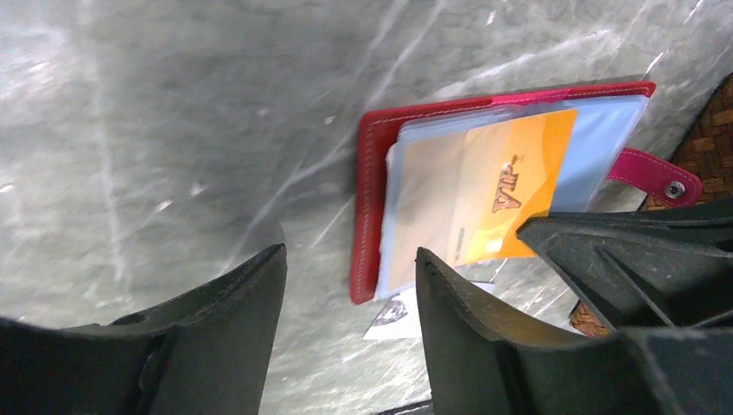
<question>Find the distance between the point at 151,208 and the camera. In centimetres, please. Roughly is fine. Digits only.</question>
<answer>12</answer>
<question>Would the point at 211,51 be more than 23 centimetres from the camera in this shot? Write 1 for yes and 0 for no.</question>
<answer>0</answer>
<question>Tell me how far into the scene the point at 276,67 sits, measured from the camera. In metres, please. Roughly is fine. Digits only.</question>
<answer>0.11</answer>
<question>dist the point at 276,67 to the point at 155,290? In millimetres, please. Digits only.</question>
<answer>97</answer>
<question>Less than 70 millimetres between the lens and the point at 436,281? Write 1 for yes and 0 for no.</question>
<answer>0</answer>
